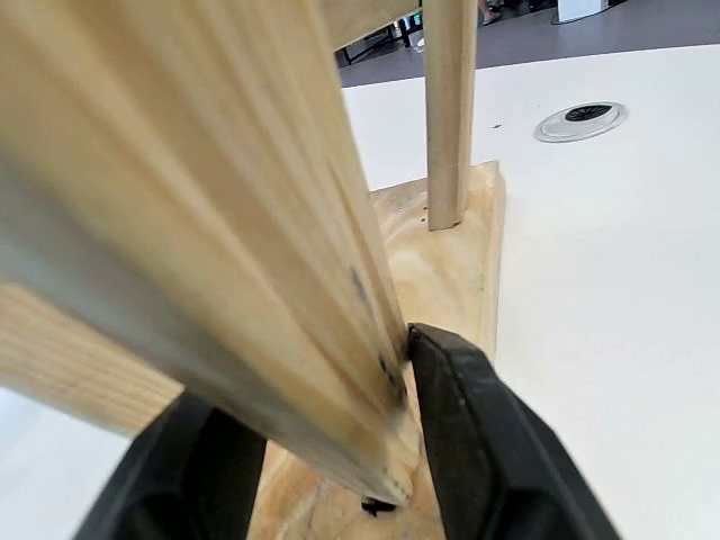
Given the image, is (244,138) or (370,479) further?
(370,479)

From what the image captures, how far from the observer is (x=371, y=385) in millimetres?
76

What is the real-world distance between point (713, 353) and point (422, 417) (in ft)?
0.440

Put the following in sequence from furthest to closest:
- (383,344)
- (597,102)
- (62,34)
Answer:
(597,102), (383,344), (62,34)

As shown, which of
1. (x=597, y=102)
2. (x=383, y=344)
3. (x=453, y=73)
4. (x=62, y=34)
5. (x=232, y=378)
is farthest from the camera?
(x=597, y=102)

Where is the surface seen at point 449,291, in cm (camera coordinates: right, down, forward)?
(4.9, -0.4, 17.5)

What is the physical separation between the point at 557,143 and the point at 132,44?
0.325 meters

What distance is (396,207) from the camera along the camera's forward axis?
25.8cm

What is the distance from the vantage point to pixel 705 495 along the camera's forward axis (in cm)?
10.6

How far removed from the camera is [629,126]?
255 mm

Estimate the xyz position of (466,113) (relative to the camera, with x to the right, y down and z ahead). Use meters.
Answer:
(0.061, -0.101, 0.184)

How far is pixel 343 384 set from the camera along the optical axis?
6.7 centimetres

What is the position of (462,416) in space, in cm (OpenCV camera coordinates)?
(2.0, 2.2, 6.3)

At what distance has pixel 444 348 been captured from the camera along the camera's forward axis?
0.243 ft

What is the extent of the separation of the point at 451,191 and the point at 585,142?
0.478 ft

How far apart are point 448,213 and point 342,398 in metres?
0.173

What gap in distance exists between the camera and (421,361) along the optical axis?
8.5cm

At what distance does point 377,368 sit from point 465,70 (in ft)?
0.545

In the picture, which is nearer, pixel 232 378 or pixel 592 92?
pixel 232 378

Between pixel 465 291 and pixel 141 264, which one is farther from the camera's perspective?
pixel 465 291

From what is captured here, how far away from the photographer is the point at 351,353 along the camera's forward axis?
0.226 feet

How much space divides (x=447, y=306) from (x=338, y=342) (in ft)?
0.376

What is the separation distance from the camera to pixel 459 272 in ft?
0.600
